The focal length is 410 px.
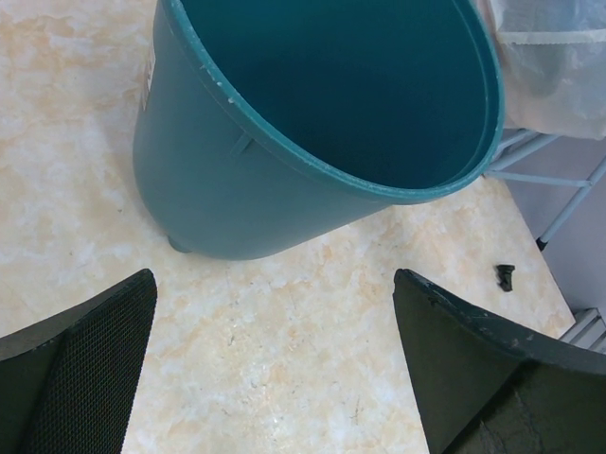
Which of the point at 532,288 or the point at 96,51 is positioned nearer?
the point at 96,51

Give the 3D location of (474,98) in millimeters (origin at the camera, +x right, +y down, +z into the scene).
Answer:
(125, -94, 307)

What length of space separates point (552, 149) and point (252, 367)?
614 millimetres

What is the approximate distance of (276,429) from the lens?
16.59 inches

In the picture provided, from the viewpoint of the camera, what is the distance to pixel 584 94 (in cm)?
41.8

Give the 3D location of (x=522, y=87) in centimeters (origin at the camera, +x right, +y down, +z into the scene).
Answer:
(22.8, -14.6, 44.2)

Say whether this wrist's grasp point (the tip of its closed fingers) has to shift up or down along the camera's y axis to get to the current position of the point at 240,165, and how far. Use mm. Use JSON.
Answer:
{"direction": "up", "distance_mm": 53}

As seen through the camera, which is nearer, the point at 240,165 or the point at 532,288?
the point at 240,165

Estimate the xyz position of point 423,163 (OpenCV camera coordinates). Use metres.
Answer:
(0.091, -0.048, 0.317)

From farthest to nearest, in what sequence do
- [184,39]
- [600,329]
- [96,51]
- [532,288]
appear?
[600,329] > [532,288] > [96,51] > [184,39]

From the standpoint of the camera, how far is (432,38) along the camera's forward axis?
33.8 cm

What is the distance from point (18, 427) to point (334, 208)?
0.630ft

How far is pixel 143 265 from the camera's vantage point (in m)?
0.40

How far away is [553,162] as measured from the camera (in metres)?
0.71

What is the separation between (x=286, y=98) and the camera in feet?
1.47

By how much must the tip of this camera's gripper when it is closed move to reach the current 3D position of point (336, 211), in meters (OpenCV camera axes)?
(0.030, -0.029, 0.098)

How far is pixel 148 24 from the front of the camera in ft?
1.61

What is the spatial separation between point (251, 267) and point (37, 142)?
25.5 centimetres

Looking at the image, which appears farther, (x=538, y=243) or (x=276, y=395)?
(x=538, y=243)

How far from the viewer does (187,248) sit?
1.276ft

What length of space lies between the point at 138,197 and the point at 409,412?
0.41 m

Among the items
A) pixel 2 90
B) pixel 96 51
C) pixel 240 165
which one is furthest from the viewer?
pixel 96 51

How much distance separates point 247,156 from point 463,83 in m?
0.20

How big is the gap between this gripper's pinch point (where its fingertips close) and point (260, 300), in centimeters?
31.6

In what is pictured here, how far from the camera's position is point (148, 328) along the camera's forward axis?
134 millimetres

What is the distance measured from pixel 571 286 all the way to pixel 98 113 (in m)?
0.84

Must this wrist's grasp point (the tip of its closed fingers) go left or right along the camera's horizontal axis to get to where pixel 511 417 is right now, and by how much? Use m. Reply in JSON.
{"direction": "right", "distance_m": 0.049}
